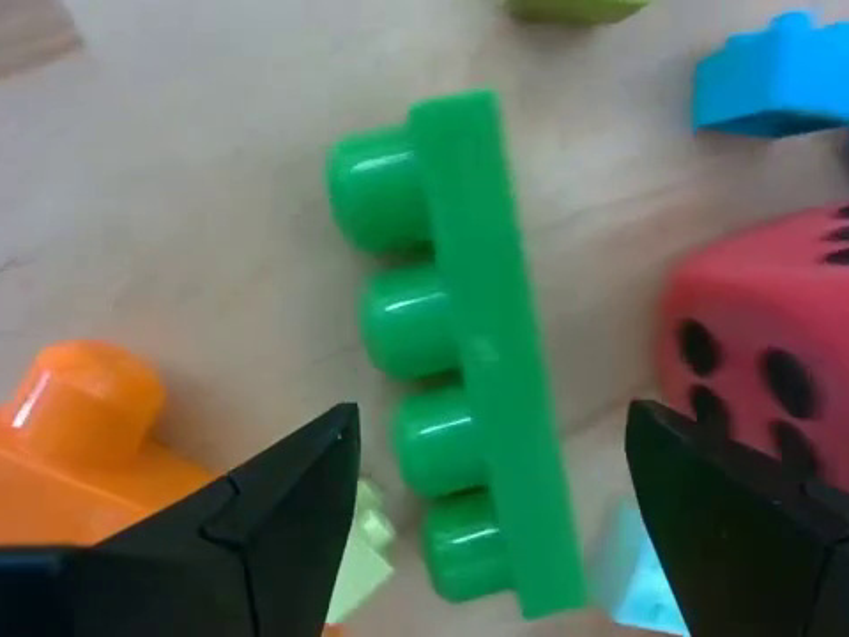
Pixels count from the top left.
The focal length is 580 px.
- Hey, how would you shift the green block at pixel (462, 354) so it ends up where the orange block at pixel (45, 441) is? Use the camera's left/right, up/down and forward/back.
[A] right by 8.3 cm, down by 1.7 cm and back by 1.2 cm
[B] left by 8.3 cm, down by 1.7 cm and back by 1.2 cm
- B
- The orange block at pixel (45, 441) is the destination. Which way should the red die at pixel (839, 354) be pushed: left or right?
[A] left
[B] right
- A
